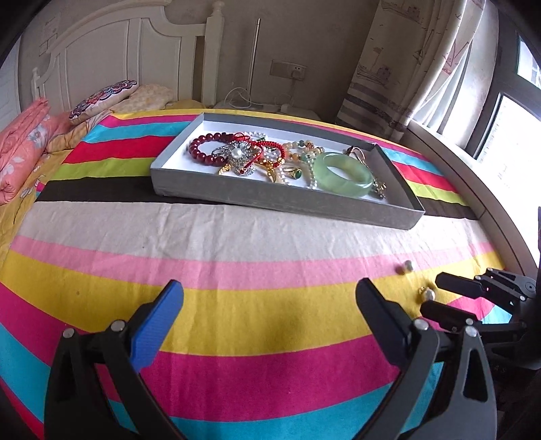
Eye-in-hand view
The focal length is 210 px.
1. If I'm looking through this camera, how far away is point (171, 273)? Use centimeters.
around 13.4 cm
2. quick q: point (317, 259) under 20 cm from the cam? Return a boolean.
true
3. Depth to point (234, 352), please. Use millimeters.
around 107 mm
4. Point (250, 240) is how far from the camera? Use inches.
around 6.6 in
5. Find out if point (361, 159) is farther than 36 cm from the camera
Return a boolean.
false
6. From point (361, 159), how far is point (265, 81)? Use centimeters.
around 87.5 cm
